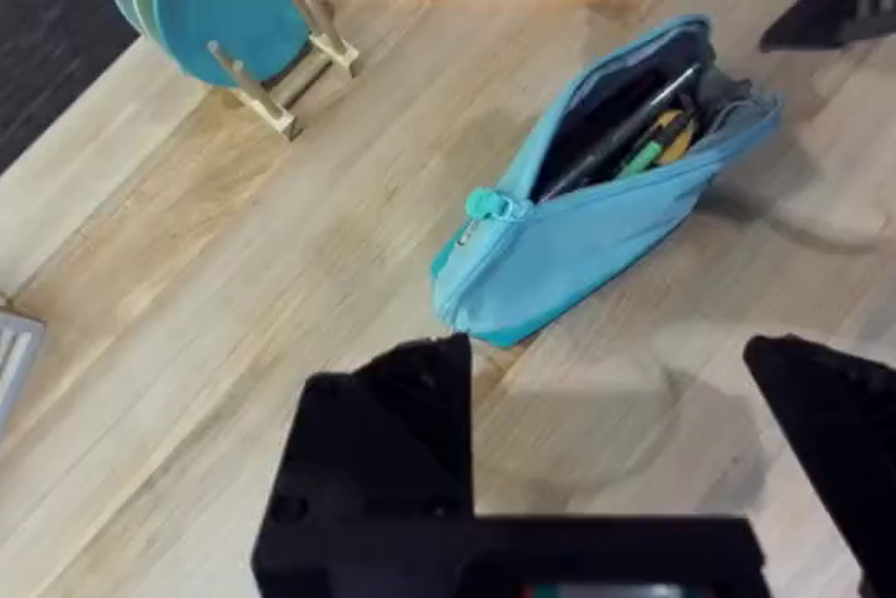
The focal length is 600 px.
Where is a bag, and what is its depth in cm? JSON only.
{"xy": [535, 251], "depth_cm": 33.4}
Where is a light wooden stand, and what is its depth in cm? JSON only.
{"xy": [269, 102], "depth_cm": 42.1}
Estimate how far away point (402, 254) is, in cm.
41.8
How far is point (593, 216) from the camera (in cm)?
32.5
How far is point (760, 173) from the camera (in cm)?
39.9
